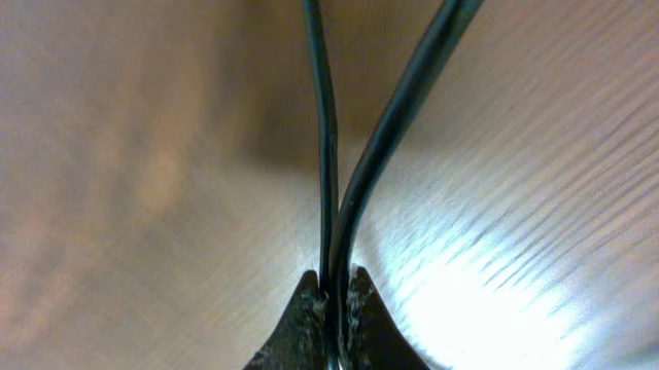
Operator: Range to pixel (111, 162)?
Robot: roughly 13.9 cm
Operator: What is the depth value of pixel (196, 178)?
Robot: roughly 13.5 cm
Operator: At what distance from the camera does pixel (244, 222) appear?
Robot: roughly 13.7 cm
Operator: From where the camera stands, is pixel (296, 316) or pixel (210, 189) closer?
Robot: pixel (296, 316)
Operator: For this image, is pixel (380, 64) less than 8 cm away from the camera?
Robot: no
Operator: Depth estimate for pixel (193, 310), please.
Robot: roughly 15.2 cm
